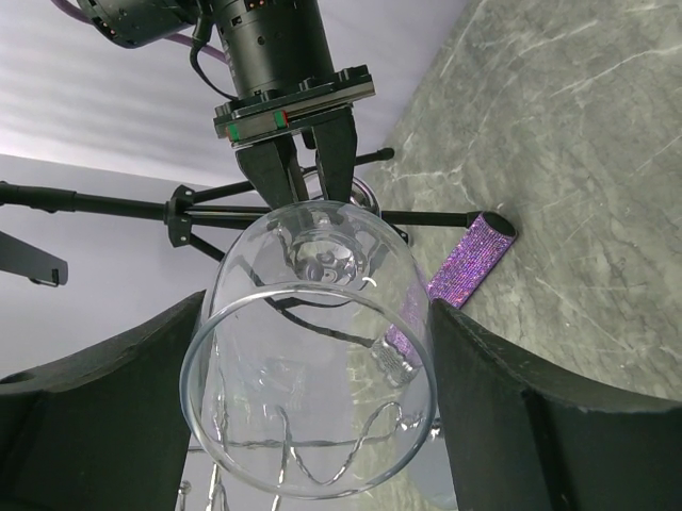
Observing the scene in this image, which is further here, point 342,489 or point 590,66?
point 590,66

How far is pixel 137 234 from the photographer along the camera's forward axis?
0.715 meters

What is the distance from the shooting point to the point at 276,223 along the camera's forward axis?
148 mm

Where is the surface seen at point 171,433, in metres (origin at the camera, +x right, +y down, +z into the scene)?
(-0.044, 0.046, 0.108)

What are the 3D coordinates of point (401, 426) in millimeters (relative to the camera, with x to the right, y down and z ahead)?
(18, 49, 121)

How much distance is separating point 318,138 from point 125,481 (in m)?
0.160

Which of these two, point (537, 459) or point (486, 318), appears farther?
point (486, 318)

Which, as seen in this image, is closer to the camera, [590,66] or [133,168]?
[590,66]

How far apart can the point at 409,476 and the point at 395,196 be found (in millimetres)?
365

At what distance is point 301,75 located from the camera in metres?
0.211

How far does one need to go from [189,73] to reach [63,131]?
0.821 feet

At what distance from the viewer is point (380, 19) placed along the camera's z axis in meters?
0.522

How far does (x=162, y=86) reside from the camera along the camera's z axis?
1.972 ft

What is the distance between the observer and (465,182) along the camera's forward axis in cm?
44.5

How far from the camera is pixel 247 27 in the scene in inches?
8.10

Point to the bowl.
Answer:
(309, 351)

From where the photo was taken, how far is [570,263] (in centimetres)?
30.6

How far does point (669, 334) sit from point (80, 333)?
0.693 m
